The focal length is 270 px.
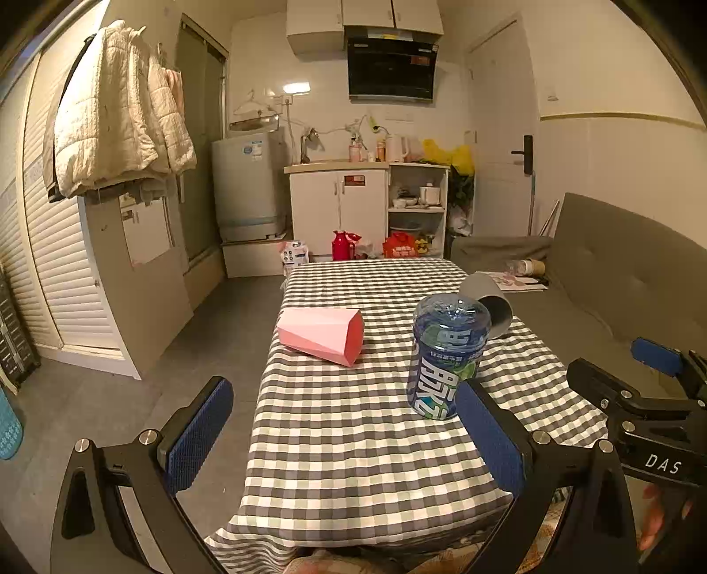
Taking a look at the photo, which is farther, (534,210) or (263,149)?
(263,149)

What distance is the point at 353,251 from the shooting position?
1.755 metres

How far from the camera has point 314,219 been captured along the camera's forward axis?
198.0 cm

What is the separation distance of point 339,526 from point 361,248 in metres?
1.766

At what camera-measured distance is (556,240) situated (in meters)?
0.984

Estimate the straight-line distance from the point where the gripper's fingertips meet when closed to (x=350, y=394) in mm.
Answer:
167

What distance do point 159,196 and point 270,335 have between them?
941mm

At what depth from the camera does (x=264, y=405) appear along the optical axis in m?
0.268

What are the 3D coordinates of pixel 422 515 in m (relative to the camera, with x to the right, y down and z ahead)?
(0.062, 0.165, 0.155)

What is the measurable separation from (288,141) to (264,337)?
5.722ft

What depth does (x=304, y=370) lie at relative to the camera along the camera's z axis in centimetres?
32.2

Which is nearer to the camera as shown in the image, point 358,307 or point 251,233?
point 358,307

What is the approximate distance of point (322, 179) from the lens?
1847 mm

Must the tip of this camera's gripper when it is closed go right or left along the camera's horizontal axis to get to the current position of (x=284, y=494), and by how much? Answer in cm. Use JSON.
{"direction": "left", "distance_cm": 4.8}

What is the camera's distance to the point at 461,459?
0.648 feet

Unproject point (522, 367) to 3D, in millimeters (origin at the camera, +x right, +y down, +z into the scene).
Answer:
(235, 85, 292)

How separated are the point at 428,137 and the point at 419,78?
570 millimetres

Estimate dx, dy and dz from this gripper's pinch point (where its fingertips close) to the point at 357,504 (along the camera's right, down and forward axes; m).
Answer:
(0.012, 0.124, 0.039)

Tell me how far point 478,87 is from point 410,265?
2.176 m

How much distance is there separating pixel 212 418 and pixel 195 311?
5.627 feet

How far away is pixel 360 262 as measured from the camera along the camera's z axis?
2.167 ft

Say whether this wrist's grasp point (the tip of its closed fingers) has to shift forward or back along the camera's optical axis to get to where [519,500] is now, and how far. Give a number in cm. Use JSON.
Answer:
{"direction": "back", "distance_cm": 8.8}

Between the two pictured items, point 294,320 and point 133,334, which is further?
point 133,334

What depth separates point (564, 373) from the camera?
0.261m

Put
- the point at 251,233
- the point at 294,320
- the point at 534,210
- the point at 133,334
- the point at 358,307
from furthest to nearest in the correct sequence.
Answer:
the point at 251,233, the point at 534,210, the point at 133,334, the point at 358,307, the point at 294,320

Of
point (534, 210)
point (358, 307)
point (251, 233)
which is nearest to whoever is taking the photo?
point (358, 307)

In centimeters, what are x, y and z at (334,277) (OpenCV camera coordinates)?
(-1.9, -5.3, 58.1)
